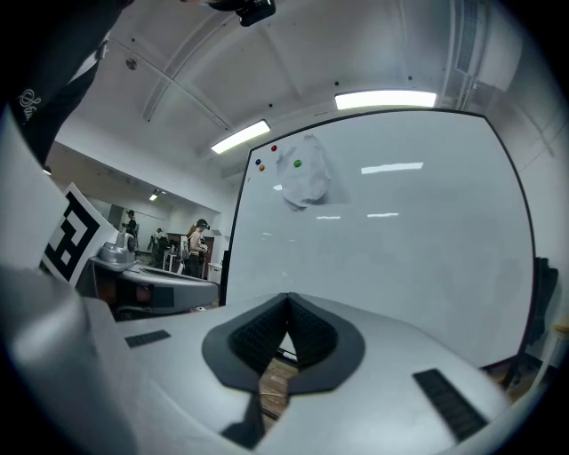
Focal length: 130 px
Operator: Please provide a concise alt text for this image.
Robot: Fisheye gripper view of a room interior
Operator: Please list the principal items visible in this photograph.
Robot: Whiteboard, magnets, crumpled white material, gripper, ceiling lights, black-and-white marker, people
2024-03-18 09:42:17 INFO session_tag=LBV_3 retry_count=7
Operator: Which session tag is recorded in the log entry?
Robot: LBV_3
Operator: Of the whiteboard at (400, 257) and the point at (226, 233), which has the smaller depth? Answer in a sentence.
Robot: Of the whiteboard at (400, 257) and the point at (226, 233), nearest the camera position is the whiteboard at (400, 257).
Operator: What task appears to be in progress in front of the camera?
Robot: Possibly handling the white item on the whiteboard
